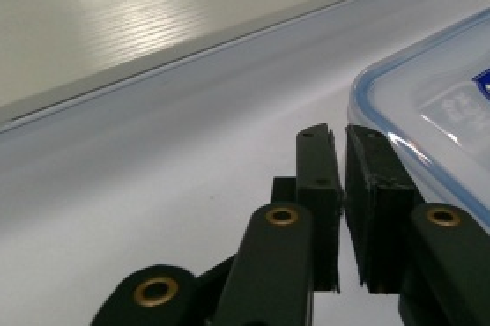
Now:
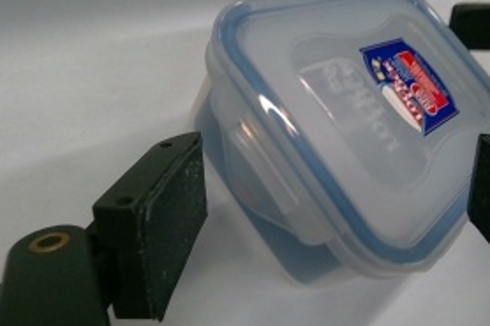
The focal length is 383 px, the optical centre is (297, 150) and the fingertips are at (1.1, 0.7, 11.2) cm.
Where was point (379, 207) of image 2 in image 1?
out of view
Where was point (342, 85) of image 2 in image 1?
[462, 114]
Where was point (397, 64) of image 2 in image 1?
out of view
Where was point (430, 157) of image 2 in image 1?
out of view
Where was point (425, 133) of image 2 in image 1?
out of view
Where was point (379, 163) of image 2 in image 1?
out of view
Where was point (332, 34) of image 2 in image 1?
[444, 73]
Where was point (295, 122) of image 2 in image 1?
[427, 153]
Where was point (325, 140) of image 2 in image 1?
[455, 162]
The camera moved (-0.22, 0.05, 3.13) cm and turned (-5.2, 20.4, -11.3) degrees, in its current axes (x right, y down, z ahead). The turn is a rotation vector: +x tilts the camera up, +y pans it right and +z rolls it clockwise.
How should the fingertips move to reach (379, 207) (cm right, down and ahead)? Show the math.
Match in image 1: out of view, so can't triangulate
Depth by eye ≈ 9.4 cm
Right of the camera = (x - centre x) × depth / focal length = (379 - 297) × 9.4 / 383 = 2.0 cm
Down from the camera = (y - centre y) × depth / focal length = (207 - 150) × 9.4 / 383 = 1.4 cm
From the fingertips = (right, down, depth) - fingertips = (2.0, 1.4, 9.4) - (1.1, 0.7, 11.2) = (0.9, 0.7, -1.8) cm
Would the fingertips close on that exact spot? yes
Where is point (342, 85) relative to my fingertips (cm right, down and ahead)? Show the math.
Match in image 1: (462, 114)
Lens distortion: small, but there's too little parallax to triangulate reliably
Depth by eye ≈ 11.0 cm
Right of the camera = (x - centre x) × depth / focal length = (342 - 297) × 11.0 / 383 = 1.3 cm
Down from the camera = (y - centre y) × depth / focal length = (85 - 150) × 11.0 / 383 = -1.9 cm
From the fingertips = (right, down, depth) - fingertips = (1.3, -1.9, 11.0) - (1.1, 0.7, 11.2) = (0.2, -2.6, -0.2) cm
Would the fingertips close on that exact spot? no
